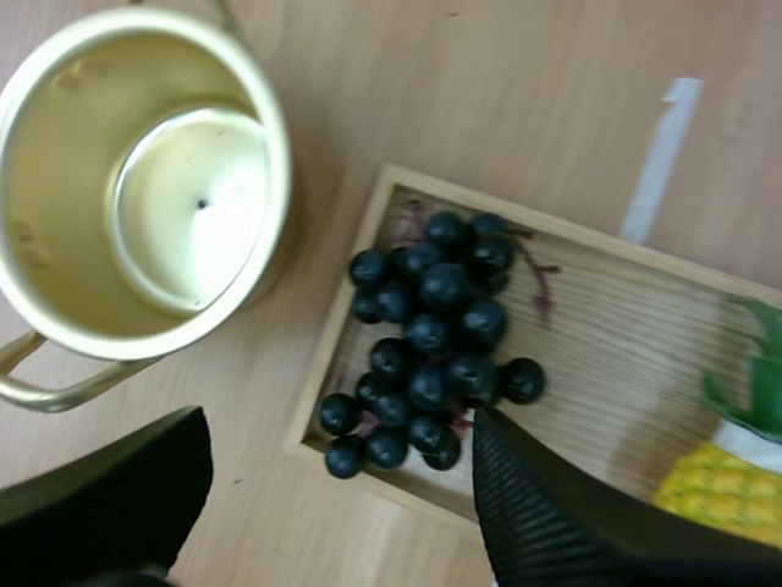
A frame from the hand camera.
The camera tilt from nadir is 12 degrees.
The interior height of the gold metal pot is 7.7 cm.
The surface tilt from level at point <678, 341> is 1 degree.
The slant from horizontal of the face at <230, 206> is 3 degrees.
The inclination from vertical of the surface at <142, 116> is 18 degrees.
